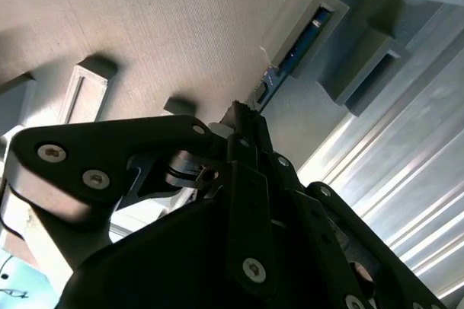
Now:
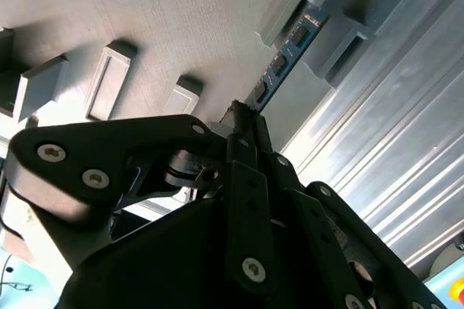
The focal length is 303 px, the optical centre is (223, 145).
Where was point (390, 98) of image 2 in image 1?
[418, 123]
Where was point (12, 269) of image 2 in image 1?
[7, 276]
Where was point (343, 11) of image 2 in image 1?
[366, 21]
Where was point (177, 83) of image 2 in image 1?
[166, 106]
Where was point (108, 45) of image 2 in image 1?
[81, 62]
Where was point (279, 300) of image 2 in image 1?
on the gripper
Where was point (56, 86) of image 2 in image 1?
[23, 108]
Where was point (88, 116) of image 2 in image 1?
hidden
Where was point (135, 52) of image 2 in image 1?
[114, 69]
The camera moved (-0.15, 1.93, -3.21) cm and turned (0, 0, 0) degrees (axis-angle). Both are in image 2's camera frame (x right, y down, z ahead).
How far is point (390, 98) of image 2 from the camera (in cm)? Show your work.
In image 1: (418, 123)
Lens distortion: small
Without the rotation = (418, 123) rotated by (0, 0, 0) degrees = (418, 123)
Shift in x = 418 - 390 = 28 px
Pixels from centre = 418 - 223 = 195 px
Depth = (focal length · move right - pixels from centre · move ahead) / shift = (303 · (-0.15) - 195 · (-3.21)) / 28 = (-45.45 - (-625.95)) / 28 = 580.5 / 28 = 20.7 cm
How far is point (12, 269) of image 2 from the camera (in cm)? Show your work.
In image 1: (7, 276)
Lens distortion: small
Without the rotation = (7, 276) rotated by (0, 0, 0) degrees = (7, 276)
Shift in y = 276 - 269 = 7 px, too small to triangulate
Depth ≈ 147.5 cm
